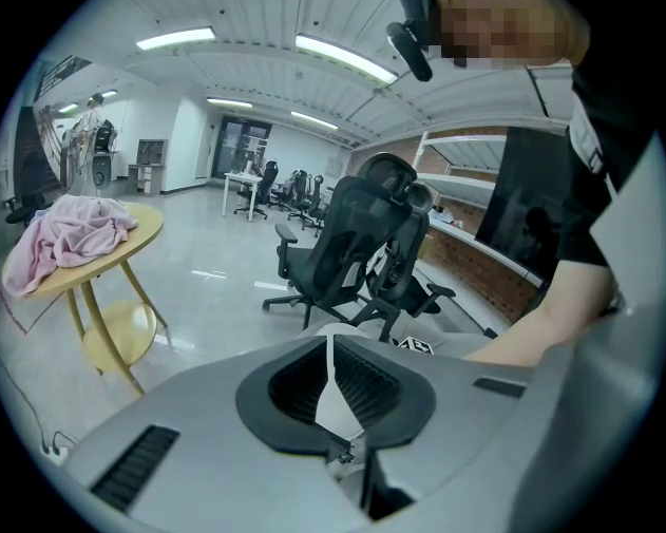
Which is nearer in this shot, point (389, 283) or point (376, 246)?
point (376, 246)

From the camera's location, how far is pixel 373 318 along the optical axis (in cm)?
130.5

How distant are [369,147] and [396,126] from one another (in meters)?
1.058

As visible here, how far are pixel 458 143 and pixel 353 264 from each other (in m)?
1.598

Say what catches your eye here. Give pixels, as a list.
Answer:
- pink cloth [71, 233]

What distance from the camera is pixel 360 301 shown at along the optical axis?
1.597 meters

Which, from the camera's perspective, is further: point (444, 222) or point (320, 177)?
point (320, 177)

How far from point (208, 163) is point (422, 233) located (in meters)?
6.171

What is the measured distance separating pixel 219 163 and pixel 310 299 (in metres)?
5.839

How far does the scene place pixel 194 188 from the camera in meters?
3.530

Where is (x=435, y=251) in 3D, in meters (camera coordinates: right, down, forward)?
(1.325, -0.184, 1.855)

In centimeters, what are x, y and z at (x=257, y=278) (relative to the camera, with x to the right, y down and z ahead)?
(-71.6, 11.3, 141.6)

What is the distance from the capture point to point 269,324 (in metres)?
1.043

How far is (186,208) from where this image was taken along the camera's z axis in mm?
2213

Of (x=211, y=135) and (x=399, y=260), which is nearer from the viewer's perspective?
(x=399, y=260)

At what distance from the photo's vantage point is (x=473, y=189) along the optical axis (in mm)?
1002

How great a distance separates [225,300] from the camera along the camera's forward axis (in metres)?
1.065

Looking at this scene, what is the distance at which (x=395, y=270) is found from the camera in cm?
105.5
